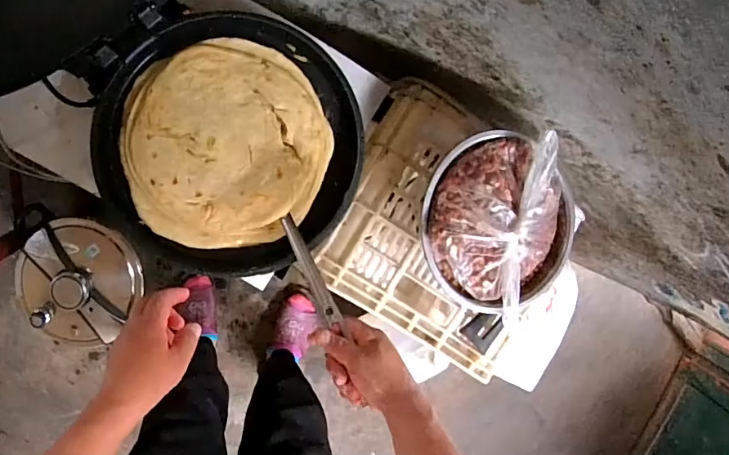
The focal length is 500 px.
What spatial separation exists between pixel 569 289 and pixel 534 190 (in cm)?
52.0

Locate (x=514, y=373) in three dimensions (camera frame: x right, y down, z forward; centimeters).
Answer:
(31.7, 27.6, 96.1)

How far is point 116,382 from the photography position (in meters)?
0.37

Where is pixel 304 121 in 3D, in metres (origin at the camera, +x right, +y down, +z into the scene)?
(-0.065, -0.123, 0.569)

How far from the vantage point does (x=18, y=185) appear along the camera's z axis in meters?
0.89

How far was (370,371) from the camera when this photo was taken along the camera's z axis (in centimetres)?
50.0

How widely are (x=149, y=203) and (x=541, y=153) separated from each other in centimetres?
47.4

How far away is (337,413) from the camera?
4.284ft

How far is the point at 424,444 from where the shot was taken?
45.8cm

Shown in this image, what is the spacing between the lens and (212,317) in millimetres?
1076

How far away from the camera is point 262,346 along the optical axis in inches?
45.39

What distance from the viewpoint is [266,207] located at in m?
0.56

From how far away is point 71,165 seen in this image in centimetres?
57.2

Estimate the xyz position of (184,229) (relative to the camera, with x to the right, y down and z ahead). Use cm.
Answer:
(-21.0, 0.0, 56.2)
